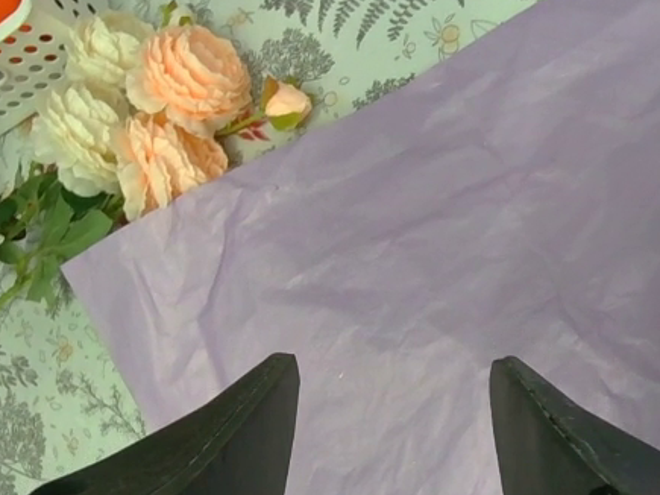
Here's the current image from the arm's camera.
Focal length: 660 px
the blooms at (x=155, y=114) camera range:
41.1 cm
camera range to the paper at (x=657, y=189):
30.8 cm
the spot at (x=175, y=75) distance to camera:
40.0 cm
